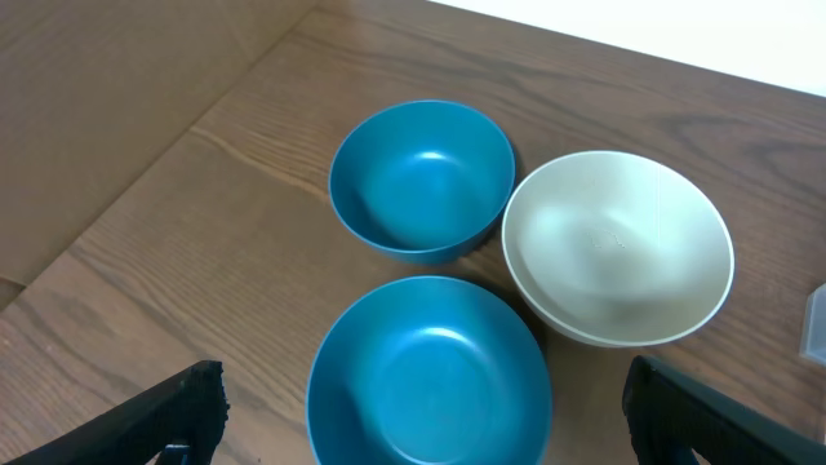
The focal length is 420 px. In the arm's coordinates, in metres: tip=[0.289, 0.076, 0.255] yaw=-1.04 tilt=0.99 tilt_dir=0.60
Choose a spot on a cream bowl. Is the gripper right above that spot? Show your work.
Cream bowl: pixel (618, 246)
Where the gripper would land: (447, 448)
Offset right in the image ≈ 0.164 m
Offset up in the image ≈ 0.167 m
Image right, in the arm's axes = (cos(yaw), sin(yaw)) = (cos(-1.04), sin(-1.04)) = (0.506, -0.862)
Image up, in the arm's axes = (-sin(yaw), cos(yaw)) = (0.862, 0.506)
Move = offset right × image right + offset up × image up = 0.164 × (0.506, -0.862) + 0.167 × (0.862, 0.506) = (0.227, -0.057) m
Goal = tip + move = (0.289, 0.076) + (0.227, -0.057) = (0.516, 0.019) m
Distance to move = √(0.227² + (-0.057)²) = 0.234 m
Lined up (within 0.02 m)? 0.234 ≥ 0.02, so no
